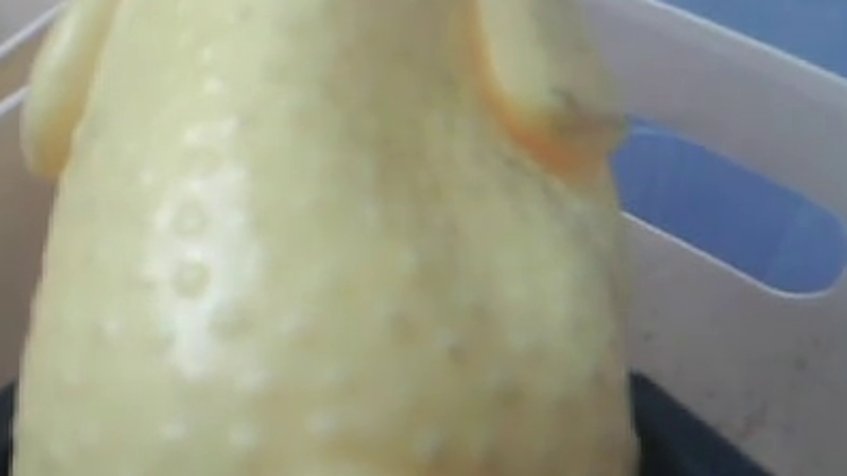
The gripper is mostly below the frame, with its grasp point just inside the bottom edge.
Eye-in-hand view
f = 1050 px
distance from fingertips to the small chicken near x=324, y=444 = 0.047m
